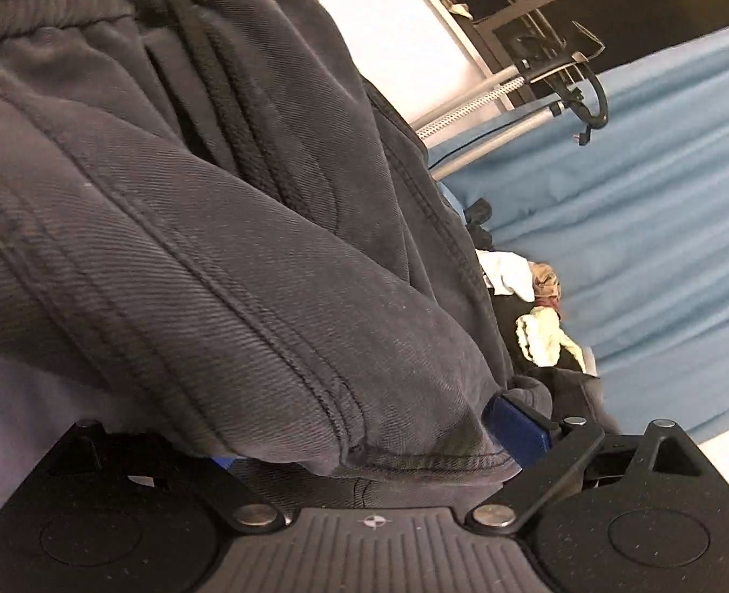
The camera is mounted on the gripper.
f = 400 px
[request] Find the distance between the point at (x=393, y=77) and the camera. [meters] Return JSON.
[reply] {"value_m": 1.29}
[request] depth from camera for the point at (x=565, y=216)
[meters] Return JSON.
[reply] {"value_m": 1.27}
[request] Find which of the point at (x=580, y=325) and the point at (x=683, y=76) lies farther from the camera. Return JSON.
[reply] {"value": "point at (x=580, y=325)"}
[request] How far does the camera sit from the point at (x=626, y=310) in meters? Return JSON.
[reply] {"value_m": 1.31}
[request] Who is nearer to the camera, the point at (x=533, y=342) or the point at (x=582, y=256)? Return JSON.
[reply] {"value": "point at (x=533, y=342)"}
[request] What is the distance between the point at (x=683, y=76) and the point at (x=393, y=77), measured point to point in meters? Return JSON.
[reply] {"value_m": 1.06}
